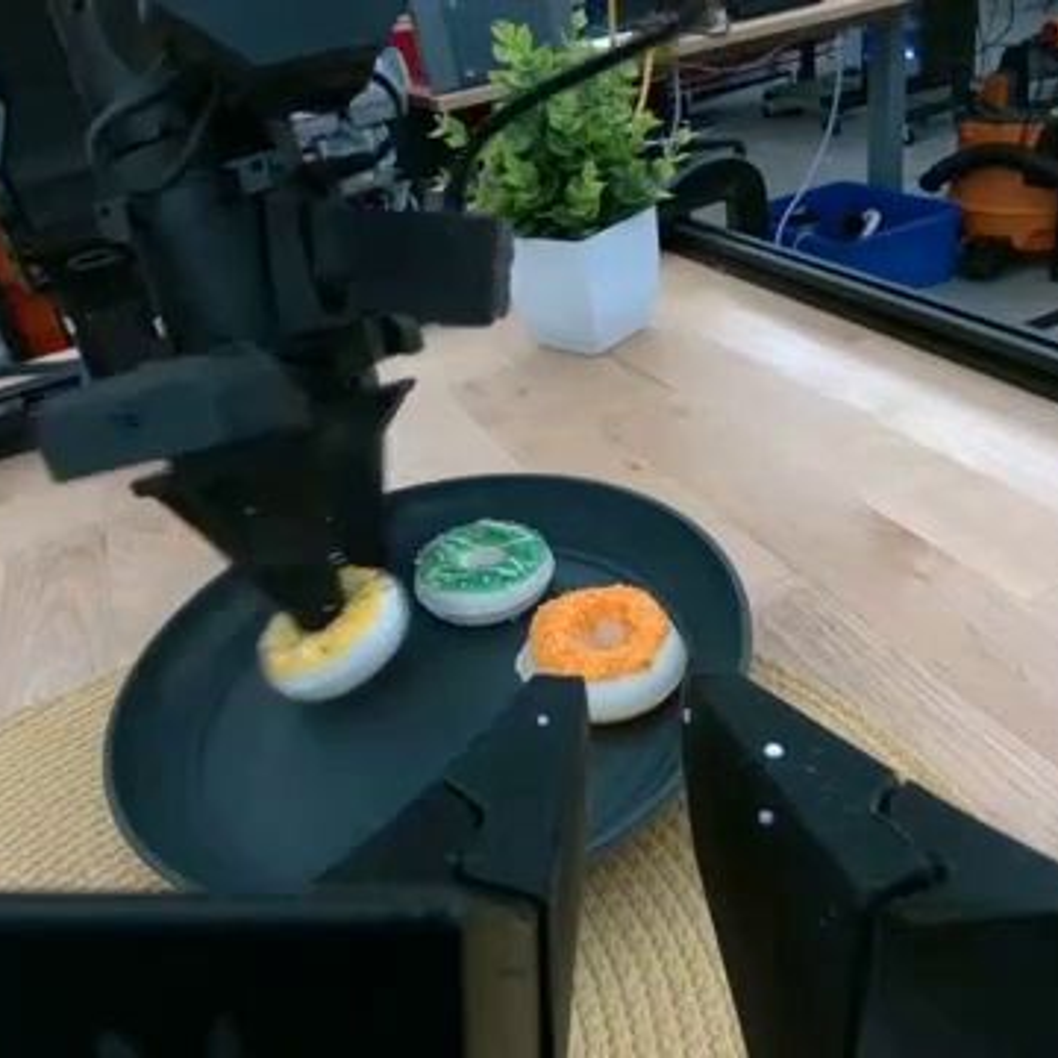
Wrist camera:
Cropping away the half of the image without the part of the black plate at x=254, y=777, which half would be kept, left or right? left
Would the part of the black plate at x=254, y=777 be in the half of this photo touching the neighbouring image if the neighbour went on the left? yes
